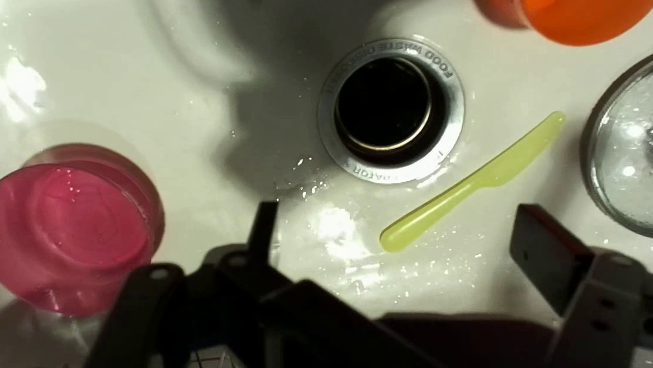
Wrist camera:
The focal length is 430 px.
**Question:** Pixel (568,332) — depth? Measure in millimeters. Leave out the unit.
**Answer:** 84

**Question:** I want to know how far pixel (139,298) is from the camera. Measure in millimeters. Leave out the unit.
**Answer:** 99

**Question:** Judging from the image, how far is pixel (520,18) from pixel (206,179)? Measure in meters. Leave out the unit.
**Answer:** 0.246

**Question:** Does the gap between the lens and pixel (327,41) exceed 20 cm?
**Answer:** Yes.

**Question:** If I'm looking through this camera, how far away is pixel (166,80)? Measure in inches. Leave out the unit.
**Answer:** 12.4

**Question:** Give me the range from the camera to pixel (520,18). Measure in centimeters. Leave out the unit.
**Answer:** 24.9

